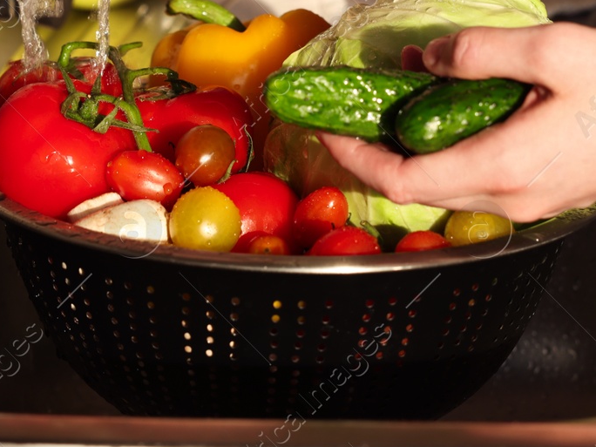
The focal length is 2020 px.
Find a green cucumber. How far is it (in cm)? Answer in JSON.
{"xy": [342, 98], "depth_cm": 70.9}
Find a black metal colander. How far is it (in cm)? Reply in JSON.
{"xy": [274, 315], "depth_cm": 71.0}
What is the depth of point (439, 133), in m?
0.69
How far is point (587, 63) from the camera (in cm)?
67.3
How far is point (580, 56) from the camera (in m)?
0.67
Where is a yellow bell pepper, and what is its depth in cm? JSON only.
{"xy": [239, 50], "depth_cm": 85.7}
